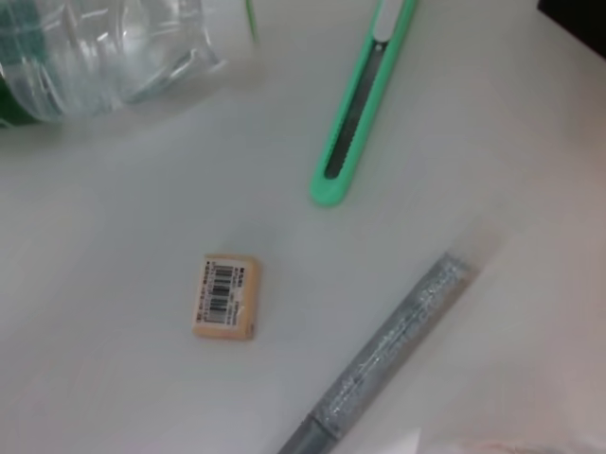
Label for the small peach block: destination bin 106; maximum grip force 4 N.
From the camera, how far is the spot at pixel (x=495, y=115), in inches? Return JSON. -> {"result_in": 9.5}
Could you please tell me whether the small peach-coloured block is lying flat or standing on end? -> The small peach-coloured block is lying flat on the white surface.
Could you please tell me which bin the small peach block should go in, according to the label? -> The small peach block should go in bin 106.
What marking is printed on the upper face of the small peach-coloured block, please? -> A black-and-white barcode
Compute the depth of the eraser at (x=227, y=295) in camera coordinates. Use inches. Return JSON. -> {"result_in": 8.8}
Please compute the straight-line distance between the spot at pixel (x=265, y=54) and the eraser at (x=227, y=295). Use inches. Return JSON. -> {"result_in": 4.6}
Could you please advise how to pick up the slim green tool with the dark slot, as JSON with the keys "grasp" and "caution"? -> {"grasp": "close the gripper gently across the narrow sides of the green handle", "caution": "keep clear of the far end in case it has a blade"}
